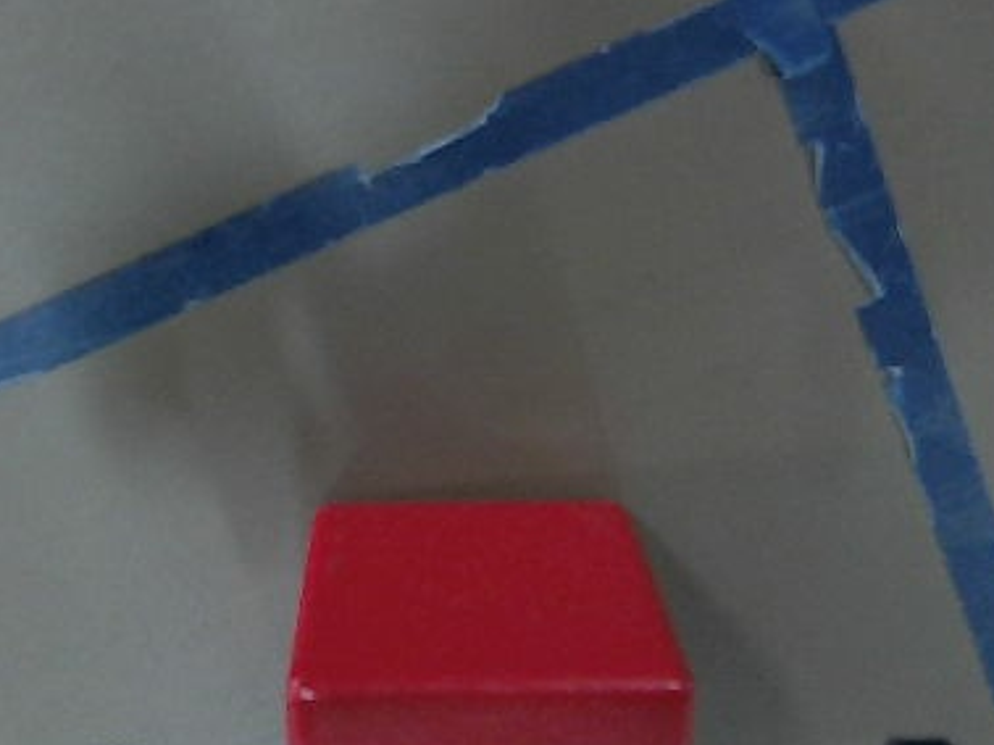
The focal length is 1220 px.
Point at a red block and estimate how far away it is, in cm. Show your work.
Position in the image: (490, 680)
Endpoints: (290, 733), (690, 733)
Apparent size = 690 - 290 = 400 px
Actual size ≈ 4.7 cm
Depth = focal length × actual size / apparent size = 1220 × 4.7 / 400 = 14.3 cm
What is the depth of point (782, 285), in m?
0.18
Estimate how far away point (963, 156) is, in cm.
17.4
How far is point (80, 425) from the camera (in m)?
0.18
